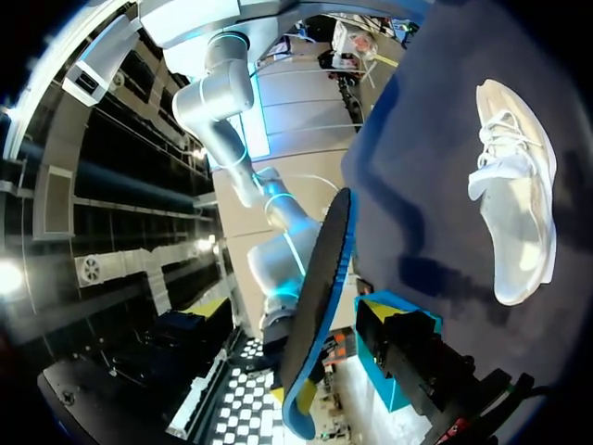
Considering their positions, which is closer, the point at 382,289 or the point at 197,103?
the point at 197,103

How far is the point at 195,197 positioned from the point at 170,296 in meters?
3.386

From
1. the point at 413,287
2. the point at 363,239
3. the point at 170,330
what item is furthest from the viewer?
the point at 363,239

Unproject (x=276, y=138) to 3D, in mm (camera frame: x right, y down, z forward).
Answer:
(-212, -1032, 2121)

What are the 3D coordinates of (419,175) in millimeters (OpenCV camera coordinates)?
(308, -127, 403)

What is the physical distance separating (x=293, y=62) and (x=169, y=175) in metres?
4.615

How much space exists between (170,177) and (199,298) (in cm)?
399.9

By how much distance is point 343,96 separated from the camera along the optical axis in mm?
2160

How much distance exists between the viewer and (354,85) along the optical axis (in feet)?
6.394

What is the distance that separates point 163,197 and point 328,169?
464.5 centimetres

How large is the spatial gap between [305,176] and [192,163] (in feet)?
17.763

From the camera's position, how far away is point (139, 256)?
350.9cm

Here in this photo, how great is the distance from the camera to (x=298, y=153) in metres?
2.155

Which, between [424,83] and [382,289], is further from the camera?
[382,289]

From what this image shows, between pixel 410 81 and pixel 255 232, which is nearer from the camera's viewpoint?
pixel 410 81

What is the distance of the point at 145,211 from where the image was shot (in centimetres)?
380.1

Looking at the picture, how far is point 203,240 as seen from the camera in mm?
6413

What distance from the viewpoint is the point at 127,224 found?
10.532 feet

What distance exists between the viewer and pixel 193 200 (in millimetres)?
5931

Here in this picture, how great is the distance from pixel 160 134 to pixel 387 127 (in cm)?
600.4

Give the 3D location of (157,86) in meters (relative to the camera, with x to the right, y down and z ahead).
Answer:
(-3.969, -4.046, 3.465)

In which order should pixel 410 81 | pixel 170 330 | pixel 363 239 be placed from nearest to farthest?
1. pixel 170 330
2. pixel 410 81
3. pixel 363 239

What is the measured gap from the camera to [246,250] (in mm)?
2320
